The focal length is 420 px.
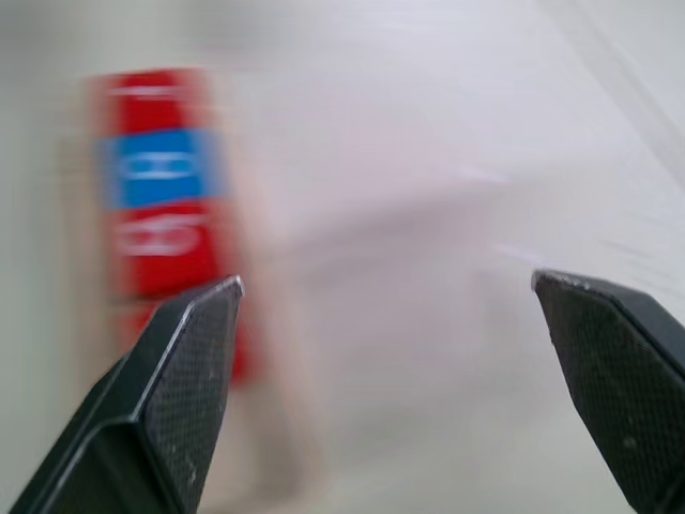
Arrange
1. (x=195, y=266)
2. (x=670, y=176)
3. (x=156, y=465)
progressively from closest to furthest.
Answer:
(x=156, y=465)
(x=195, y=266)
(x=670, y=176)

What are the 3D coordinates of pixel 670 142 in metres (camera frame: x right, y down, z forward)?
(0.153, -0.051, 0.190)

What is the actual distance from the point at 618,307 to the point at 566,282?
17mm

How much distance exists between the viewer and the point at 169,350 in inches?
2.54

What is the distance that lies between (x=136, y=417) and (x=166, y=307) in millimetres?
21

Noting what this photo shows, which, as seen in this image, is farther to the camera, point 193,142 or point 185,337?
point 193,142

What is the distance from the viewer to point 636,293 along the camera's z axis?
2.88 inches

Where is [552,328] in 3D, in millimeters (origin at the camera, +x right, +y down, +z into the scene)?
(48, 16, 92)

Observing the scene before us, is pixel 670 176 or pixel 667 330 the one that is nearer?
pixel 667 330

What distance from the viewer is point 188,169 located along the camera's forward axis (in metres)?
0.131

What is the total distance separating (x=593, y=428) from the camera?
3.01 inches

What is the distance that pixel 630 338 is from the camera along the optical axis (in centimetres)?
6.7

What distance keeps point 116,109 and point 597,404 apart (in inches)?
6.12

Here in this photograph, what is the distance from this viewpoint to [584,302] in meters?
0.079

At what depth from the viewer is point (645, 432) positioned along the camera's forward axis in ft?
0.213

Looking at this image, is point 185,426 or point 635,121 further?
point 635,121

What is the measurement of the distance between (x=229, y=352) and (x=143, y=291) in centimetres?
3.6

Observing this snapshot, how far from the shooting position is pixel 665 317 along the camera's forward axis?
0.221 feet

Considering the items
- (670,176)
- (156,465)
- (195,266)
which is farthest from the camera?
(670,176)

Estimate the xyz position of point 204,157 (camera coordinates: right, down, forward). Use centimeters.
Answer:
(-4.3, -3.1, 13.5)

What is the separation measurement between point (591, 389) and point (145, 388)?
0.078 meters

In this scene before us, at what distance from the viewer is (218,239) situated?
12.3cm

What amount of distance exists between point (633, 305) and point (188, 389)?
0.247 ft
